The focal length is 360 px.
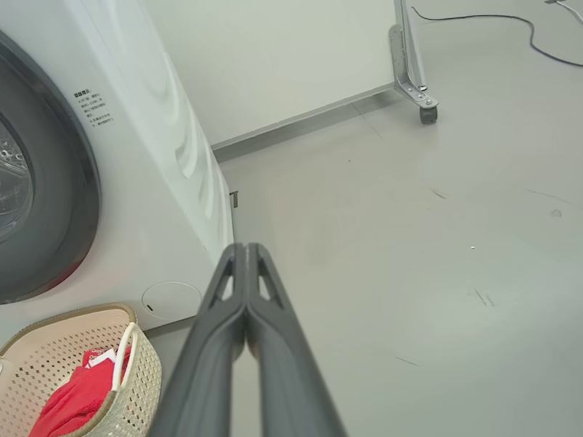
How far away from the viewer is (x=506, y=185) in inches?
29.98

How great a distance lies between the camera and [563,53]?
3.583ft

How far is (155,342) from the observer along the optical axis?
0.652 metres

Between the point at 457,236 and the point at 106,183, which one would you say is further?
the point at 457,236

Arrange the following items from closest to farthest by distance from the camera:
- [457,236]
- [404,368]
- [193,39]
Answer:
[404,368]
[457,236]
[193,39]

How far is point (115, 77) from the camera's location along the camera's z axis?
42.0cm

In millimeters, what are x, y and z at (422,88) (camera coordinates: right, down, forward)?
(366, -366, 1119)

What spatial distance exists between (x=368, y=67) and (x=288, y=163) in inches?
13.14

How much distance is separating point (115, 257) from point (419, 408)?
1.618ft

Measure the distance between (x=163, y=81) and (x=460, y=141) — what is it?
684 millimetres

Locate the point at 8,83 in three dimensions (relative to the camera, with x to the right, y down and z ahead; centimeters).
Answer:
(-31.5, -15.4, 36.5)

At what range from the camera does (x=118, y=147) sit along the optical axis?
17.69 inches

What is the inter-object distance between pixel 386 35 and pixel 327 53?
0.154 meters

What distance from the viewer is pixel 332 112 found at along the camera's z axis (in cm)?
126.0

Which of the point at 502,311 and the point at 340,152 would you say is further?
the point at 340,152

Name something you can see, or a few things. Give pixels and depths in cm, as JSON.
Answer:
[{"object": "door", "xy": [57, 141], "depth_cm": 40.4}]

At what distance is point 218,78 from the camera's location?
100.5 centimetres

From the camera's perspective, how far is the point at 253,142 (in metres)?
1.198
